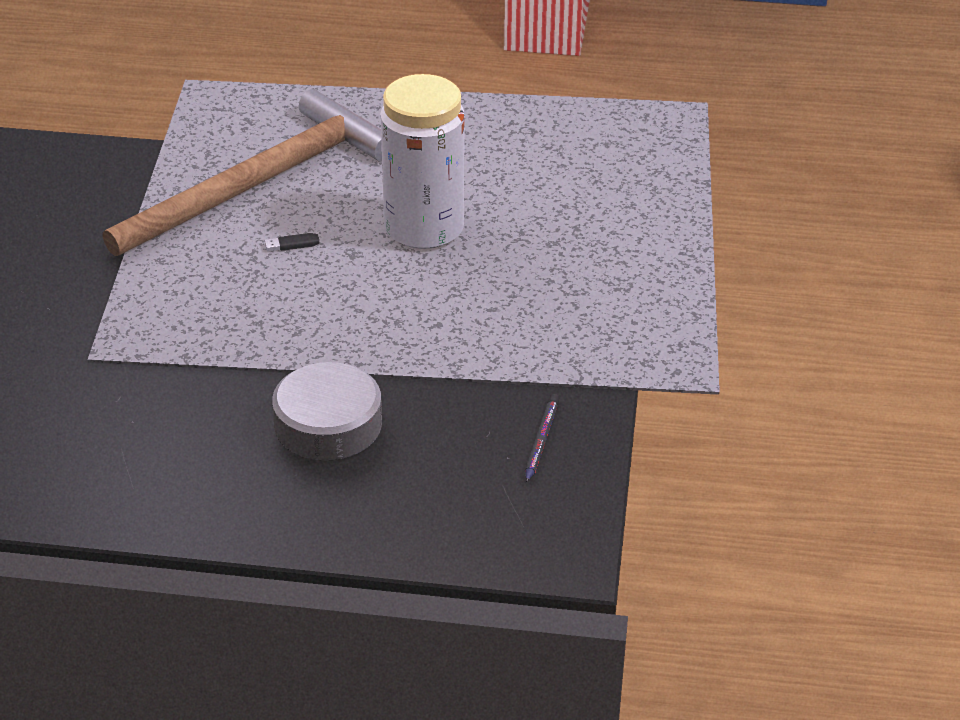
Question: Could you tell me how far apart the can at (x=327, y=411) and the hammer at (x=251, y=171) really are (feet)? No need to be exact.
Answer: Going straight from the can at (x=327, y=411) to the hammer at (x=251, y=171) covers 1 foot.

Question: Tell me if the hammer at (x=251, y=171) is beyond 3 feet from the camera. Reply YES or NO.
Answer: YES

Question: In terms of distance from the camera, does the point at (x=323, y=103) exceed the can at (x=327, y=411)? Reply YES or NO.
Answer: YES

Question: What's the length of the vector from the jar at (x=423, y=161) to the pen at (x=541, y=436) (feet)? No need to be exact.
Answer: The jar at (x=423, y=161) and the pen at (x=541, y=436) sit about 1 foot from each other.

